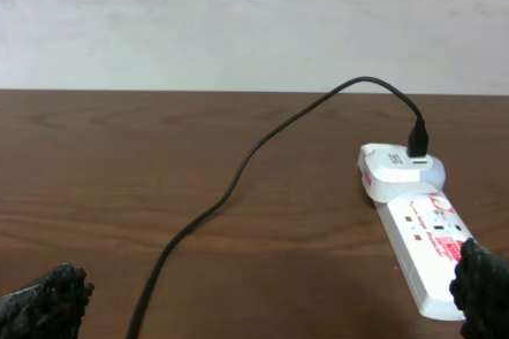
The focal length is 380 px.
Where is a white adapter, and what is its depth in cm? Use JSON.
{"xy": [427, 232], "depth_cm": 30.6}
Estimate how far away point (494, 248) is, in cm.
32.4
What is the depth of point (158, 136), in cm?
49.2
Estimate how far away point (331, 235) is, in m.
0.34
